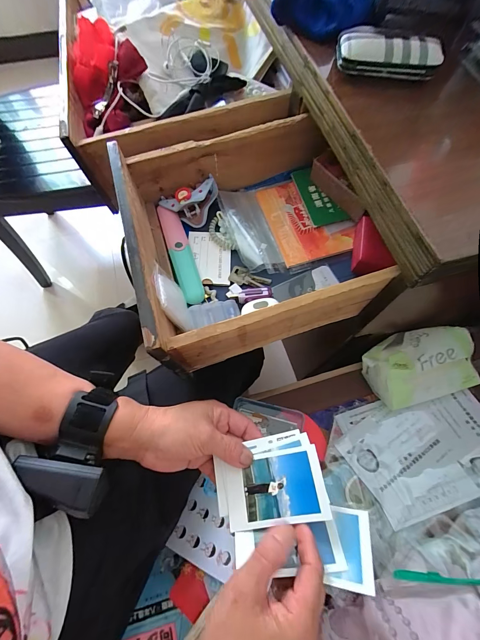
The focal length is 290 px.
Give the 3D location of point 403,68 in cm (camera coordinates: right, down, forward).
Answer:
(17.1, -26.4, 30.1)

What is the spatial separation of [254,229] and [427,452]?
393 millimetres

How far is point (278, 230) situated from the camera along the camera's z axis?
41.0 cm

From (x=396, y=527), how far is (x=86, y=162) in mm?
638

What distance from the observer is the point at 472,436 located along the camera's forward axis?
40.5 centimetres

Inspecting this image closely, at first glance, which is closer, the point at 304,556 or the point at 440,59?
the point at 304,556

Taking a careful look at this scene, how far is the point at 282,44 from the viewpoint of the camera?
14.63 inches

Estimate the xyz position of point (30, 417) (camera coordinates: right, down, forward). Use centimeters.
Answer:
(-16.6, 7.7, 22.7)

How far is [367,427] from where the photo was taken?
42.1 centimetres

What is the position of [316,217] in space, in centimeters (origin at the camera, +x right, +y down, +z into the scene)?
(11.1, -15.0, 42.0)

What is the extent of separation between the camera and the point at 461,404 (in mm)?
432

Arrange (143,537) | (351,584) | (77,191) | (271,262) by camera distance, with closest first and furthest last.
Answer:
(351,584) → (143,537) → (271,262) → (77,191)

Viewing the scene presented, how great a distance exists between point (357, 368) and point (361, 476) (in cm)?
15.9

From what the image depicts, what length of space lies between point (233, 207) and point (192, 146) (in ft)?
0.31

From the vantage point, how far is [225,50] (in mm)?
488

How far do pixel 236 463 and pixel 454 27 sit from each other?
55.6 centimetres

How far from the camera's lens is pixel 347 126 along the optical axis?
29.9 cm

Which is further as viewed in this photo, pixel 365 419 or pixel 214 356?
pixel 365 419

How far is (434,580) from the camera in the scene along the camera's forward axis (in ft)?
0.95

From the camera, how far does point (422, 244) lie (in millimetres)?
245

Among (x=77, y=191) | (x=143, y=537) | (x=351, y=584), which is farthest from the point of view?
(x=77, y=191)

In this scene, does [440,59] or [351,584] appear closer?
[351,584]

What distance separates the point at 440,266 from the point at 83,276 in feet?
4.69
